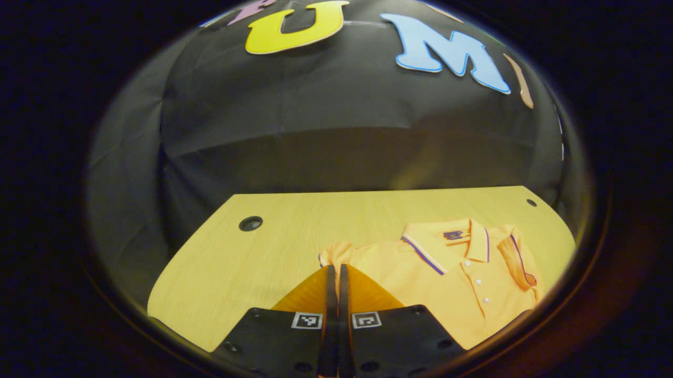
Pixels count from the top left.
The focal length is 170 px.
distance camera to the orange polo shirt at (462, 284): 0.148 m.
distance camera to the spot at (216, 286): 0.169 m.
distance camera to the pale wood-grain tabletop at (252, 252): 0.246 m.
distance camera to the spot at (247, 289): 0.176 m.
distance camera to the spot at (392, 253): 0.219 m.
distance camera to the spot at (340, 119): 0.327 m.
